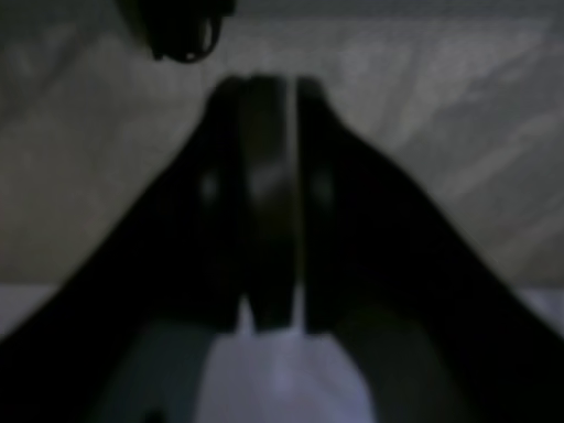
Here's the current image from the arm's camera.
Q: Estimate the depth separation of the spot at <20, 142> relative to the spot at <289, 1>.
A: Around 156 millimeters, I think.
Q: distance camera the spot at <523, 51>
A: Maybe 749 millimeters.
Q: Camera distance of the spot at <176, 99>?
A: Approximately 790 millimeters.
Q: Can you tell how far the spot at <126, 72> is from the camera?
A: Looks like 756 millimeters.
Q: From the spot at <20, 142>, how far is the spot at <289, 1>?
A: roughly 431 millimeters
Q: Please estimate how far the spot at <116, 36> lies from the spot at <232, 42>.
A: They're about 140 millimeters apart.
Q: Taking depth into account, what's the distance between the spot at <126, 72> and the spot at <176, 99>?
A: It's about 74 millimeters.
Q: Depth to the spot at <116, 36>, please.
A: The depth is 714 millimeters.
